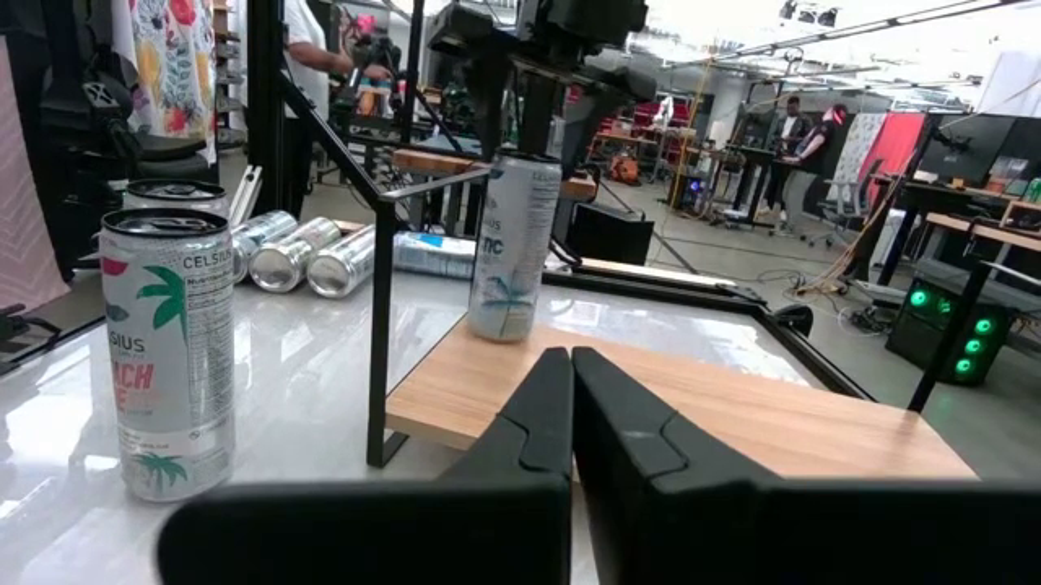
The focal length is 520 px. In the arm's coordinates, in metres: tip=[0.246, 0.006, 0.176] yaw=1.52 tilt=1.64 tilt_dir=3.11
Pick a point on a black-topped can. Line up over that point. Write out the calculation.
Black-topped can: at (171, 194)
Where the gripper would land: below the picture
Error right in the picture ≈ -0.215 m
Error up in the picture ≈ 0.205 m
Picture right, in the arm's axes = (cos(yaw), sin(yaw)) = (cos(1.52), sin(1.52)) = (0.051, 0.999)
Picture up, in the arm's axes = (-sin(yaw), cos(yaw)) = (-0.999, 0.051)
Move = error right × picture right + error up × picture up = -0.215 × (0.051, 0.999) + 0.205 × (-0.999, 0.051) = (-0.216, -0.204) m
New position = tip + move = (0.246, 0.006) + (-0.216, -0.204) = (0.030, -0.198) m
Distance to move = √((-0.216)² + (-0.204)²) = 0.297 m
Lined up before the move (within 0.02 m)? 0.297 ≥ 0.02, so no
